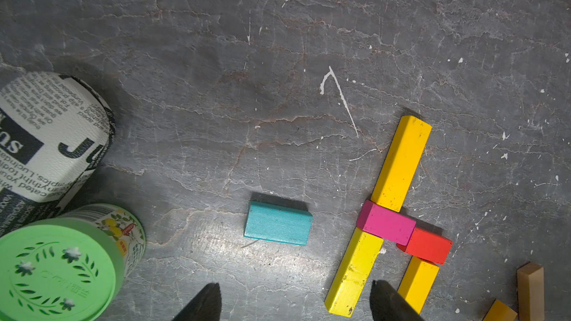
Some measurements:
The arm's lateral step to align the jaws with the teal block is 2.0 centimetres left.
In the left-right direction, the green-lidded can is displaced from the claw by 14.3 centimetres left.
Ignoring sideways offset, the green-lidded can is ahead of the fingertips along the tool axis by 3.2 centimetres.
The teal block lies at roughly 19.6 centimetres from the camera.
